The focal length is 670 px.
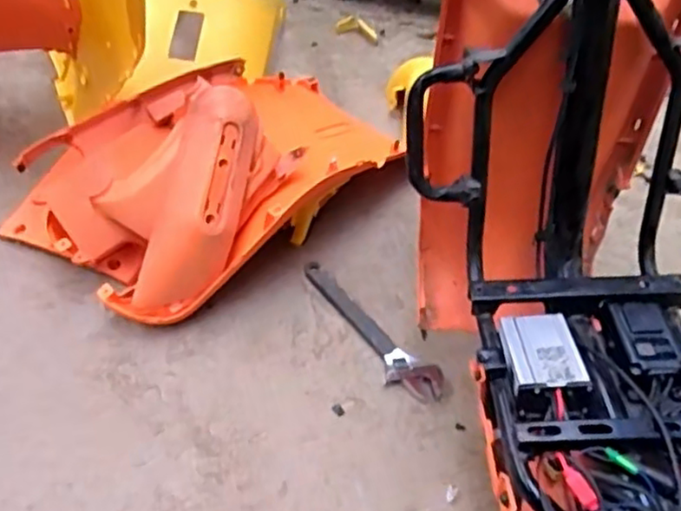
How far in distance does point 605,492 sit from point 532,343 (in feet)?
0.532

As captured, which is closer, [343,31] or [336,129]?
[336,129]

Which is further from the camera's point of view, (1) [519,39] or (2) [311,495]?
(2) [311,495]

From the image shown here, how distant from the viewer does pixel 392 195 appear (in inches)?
45.83

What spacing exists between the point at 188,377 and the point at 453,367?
36.5 cm

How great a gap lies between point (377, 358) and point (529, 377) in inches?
12.61

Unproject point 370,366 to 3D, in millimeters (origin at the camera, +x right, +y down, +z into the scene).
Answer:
(42, 153, 924)

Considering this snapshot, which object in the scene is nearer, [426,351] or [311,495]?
[311,495]

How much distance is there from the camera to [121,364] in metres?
0.891

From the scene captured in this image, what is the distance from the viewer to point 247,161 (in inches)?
37.45

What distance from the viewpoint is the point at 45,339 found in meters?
0.920

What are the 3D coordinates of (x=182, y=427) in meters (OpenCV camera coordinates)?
(-0.195, 0.212, 0.828)

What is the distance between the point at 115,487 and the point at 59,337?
255 millimetres

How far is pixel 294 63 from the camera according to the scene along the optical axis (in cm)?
159.4

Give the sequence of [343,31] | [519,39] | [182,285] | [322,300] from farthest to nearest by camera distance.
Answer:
[343,31] > [322,300] > [182,285] > [519,39]

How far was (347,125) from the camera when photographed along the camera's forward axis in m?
1.270

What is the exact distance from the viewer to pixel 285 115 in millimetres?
1215

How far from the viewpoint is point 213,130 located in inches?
36.59

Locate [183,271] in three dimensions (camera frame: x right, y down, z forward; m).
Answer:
(-0.213, 0.021, 0.909)

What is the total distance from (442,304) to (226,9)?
0.734m

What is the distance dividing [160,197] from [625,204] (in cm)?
84.3

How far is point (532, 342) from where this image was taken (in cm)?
67.7

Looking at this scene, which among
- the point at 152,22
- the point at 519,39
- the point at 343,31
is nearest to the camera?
the point at 519,39
